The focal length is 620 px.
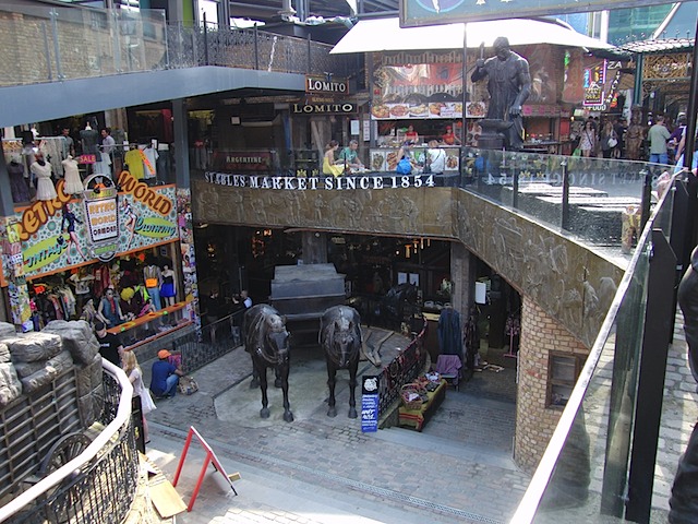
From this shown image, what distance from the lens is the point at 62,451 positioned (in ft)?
26.4

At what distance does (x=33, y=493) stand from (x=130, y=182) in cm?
1270

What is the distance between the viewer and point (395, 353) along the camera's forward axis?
17.2 meters

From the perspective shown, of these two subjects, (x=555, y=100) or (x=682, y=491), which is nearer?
(x=682, y=491)

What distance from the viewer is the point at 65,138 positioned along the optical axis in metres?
16.1

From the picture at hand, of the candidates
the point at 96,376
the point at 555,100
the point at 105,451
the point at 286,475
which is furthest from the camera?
the point at 555,100

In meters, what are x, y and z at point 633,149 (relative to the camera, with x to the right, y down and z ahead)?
(9.50, -3.77, 20.78)

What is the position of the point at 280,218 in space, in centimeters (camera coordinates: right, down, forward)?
(-213, -134, 1941)

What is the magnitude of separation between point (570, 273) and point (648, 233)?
447 cm

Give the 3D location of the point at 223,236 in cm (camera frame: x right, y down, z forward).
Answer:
(-484, -98, 2389)

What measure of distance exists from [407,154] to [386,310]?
4956 millimetres

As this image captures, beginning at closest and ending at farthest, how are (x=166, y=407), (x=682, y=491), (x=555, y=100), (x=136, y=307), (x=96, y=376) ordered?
(x=682, y=491), (x=96, y=376), (x=166, y=407), (x=136, y=307), (x=555, y=100)

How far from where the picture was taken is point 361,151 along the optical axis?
18.0 metres

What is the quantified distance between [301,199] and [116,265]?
18.7ft

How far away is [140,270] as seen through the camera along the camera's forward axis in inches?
738

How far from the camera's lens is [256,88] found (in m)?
19.1

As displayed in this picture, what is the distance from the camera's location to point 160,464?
11.4 meters

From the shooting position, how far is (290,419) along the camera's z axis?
13.4 m

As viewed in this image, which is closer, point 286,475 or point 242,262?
point 286,475

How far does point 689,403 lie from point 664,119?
46.9ft

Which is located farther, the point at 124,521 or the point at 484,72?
the point at 484,72

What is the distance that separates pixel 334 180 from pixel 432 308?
5.80 m

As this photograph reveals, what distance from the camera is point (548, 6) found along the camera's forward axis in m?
10.4
